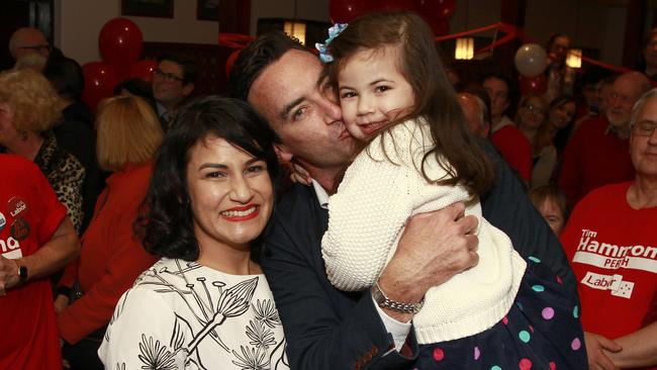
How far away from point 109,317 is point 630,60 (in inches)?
494

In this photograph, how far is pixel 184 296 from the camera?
5.70 ft

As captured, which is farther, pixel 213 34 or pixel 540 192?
pixel 213 34

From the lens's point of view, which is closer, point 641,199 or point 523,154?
point 641,199

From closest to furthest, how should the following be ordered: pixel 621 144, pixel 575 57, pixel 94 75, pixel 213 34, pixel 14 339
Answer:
pixel 14 339 → pixel 621 144 → pixel 94 75 → pixel 213 34 → pixel 575 57

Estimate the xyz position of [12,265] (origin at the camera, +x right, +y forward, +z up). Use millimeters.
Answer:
(-1051, 2590, -267)

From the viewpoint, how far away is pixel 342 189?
1.61 m

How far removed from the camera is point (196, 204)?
1.88m

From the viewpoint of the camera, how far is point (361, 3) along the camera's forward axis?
542 cm

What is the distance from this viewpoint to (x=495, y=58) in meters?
12.8

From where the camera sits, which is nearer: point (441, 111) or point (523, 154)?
point (441, 111)

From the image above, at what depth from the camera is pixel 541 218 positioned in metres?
1.89

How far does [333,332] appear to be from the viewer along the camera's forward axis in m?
1.61

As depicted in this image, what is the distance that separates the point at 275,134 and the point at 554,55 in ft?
26.6

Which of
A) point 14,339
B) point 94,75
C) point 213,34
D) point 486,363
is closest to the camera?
point 486,363

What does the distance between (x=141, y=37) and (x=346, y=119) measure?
237 inches

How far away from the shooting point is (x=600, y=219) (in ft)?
9.30

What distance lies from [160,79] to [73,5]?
12.7 ft

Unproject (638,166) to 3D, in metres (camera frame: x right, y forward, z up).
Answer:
(1.12, 2.82, 0.07)

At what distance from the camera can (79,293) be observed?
3.28m

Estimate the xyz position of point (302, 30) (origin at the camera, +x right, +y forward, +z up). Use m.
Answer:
(-0.35, 10.54, 2.09)

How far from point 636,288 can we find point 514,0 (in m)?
9.96

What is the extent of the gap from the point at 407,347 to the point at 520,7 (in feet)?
36.7
